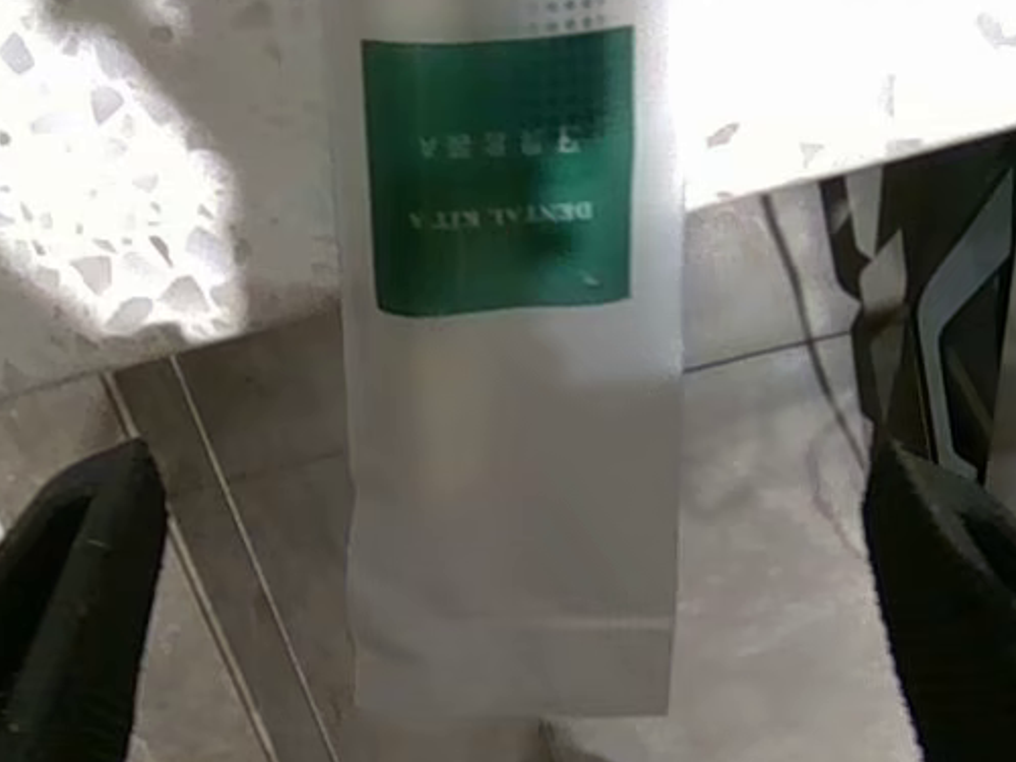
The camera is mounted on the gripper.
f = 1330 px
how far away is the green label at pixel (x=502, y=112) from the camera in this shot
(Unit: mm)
~133 millimetres

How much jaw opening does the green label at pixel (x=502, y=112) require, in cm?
~2.7 centimetres

